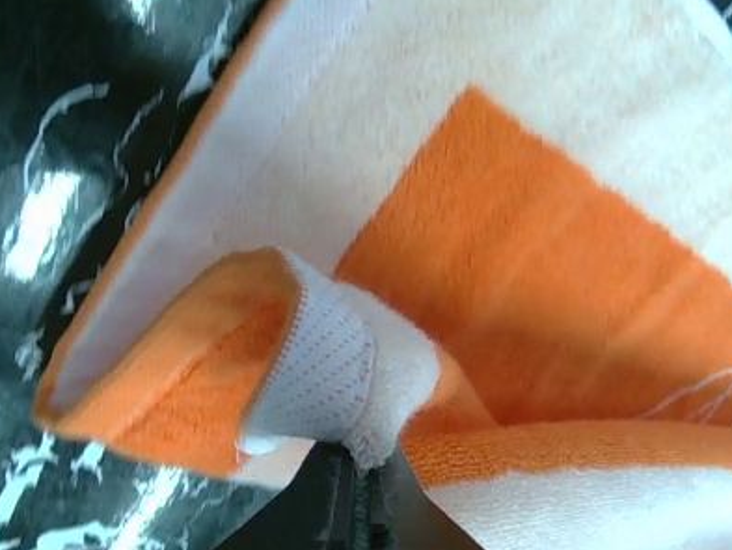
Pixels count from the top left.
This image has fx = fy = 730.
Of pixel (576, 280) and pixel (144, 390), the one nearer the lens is pixel (144, 390).
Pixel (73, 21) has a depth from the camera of 5.4 inches.
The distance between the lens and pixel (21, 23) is 5.3 inches.
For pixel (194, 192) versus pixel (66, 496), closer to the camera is pixel (194, 192).
